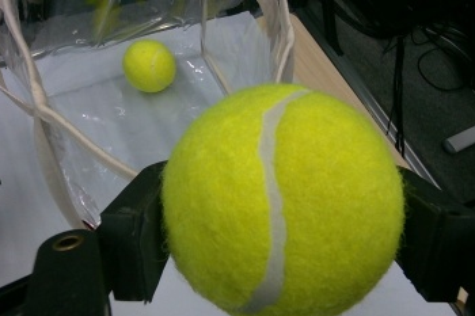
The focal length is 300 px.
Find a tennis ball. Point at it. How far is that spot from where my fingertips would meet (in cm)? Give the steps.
Where the fingertips would meet: pixel (272, 179), depth ≈ 11.2 cm
Tennis ball: pixel (148, 63), depth ≈ 36.2 cm
Ahead = object depth − fingertip depth = 36.2 − 11.2 = 25.0 cm
Right of the fingertips ≈ -13.2 cm
Down from the fingertips ≈ -12.9 cm
Total distance = √(ahead² + right² + down²) = √(25.0² + (-13.2)² + (-12.9)²) = 31.1 cm
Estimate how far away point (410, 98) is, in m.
1.400
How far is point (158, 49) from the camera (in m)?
0.367
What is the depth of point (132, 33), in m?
0.398
